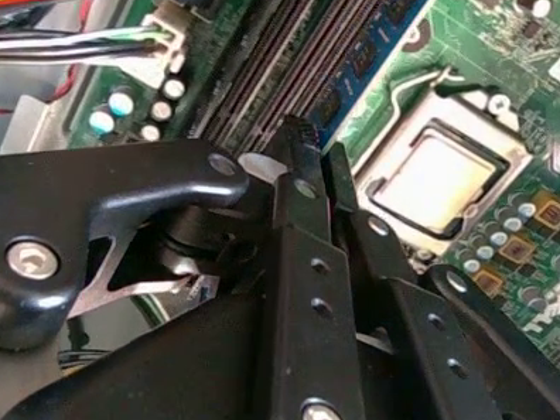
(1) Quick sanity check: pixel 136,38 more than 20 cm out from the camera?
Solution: nope
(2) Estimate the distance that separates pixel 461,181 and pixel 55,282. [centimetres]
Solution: 16 cm
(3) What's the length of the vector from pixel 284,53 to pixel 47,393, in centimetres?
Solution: 14 cm
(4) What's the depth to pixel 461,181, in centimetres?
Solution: 20 cm
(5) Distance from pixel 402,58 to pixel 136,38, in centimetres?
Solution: 9 cm
